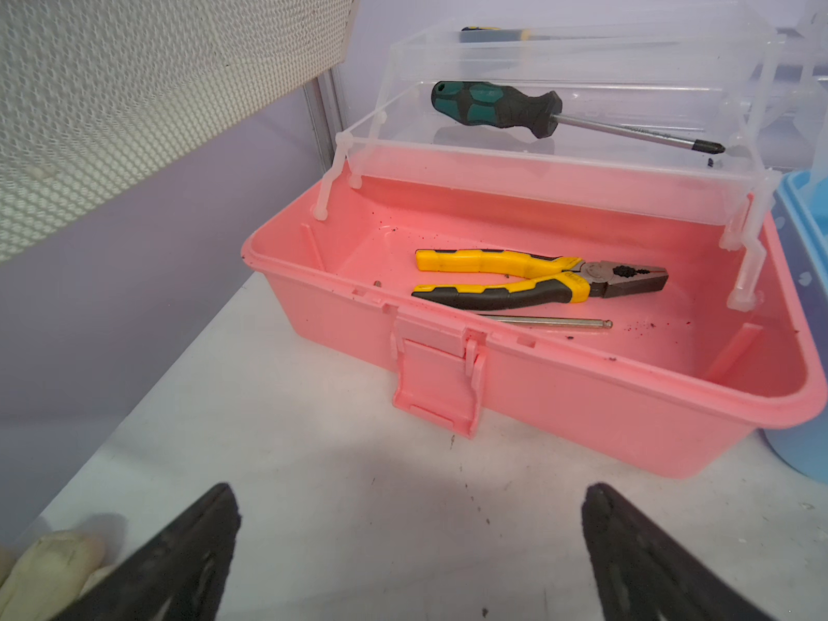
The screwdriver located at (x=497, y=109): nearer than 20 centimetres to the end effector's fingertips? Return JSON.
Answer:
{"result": false}
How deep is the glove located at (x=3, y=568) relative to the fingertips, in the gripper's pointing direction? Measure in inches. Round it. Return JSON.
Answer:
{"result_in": 1}
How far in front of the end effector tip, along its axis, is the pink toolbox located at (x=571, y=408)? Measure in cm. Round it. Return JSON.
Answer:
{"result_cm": 5}
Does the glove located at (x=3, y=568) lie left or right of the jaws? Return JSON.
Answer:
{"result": "left"}
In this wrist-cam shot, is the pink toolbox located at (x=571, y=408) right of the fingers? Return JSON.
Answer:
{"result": true}
